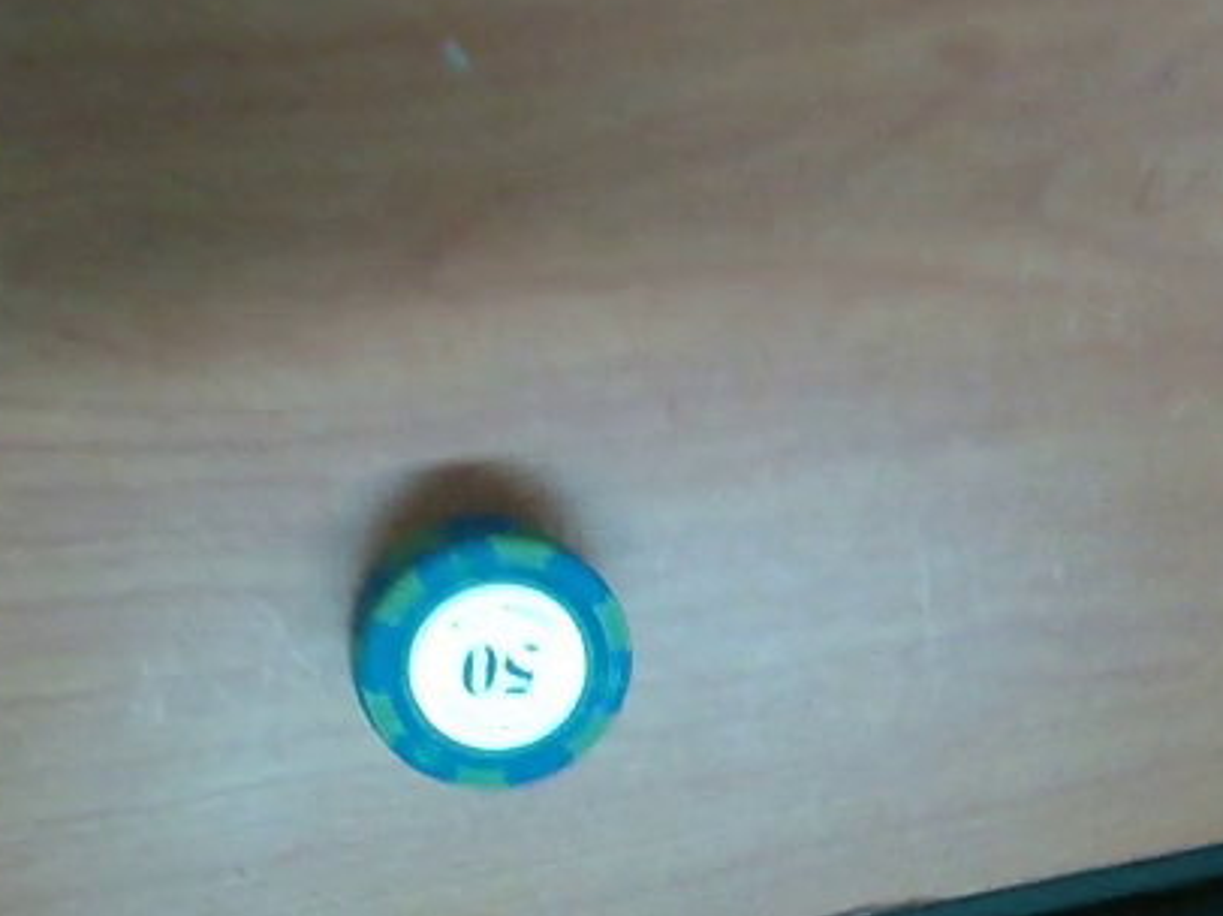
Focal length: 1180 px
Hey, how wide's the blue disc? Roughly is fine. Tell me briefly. About 0.04 m across.
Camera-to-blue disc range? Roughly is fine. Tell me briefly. Its depth is about 0.17 m.
